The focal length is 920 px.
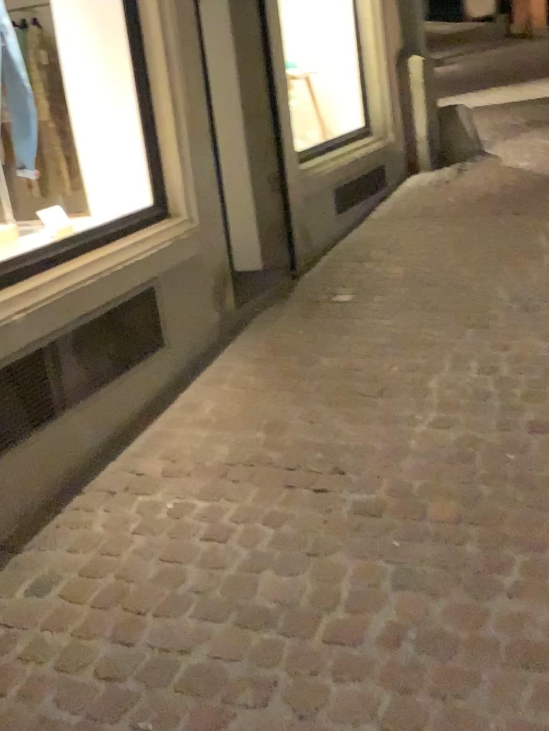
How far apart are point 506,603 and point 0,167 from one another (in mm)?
2462

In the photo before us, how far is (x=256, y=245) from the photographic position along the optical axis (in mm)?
4744

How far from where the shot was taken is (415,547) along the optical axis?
2378 millimetres

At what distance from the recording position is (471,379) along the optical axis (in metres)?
3.28

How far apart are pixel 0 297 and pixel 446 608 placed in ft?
5.22

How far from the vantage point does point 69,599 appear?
2363mm

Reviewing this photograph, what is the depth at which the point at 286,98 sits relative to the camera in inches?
190

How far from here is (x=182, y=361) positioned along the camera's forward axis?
3.71m

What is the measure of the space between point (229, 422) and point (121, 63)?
1.60m

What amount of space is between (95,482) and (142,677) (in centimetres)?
97

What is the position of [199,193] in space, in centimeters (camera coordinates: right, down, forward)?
(-32, -73, 383)

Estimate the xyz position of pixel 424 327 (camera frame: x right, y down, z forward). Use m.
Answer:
(0.62, -0.16, 3.80)

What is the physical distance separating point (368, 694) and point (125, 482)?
4.05ft

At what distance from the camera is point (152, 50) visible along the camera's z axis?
11.9 ft

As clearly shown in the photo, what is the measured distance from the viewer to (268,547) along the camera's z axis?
2.48m

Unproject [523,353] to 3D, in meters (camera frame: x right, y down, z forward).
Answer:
(0.92, -0.05, 3.44)

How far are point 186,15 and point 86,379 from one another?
62.7 inches

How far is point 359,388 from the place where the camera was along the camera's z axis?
3.34 m
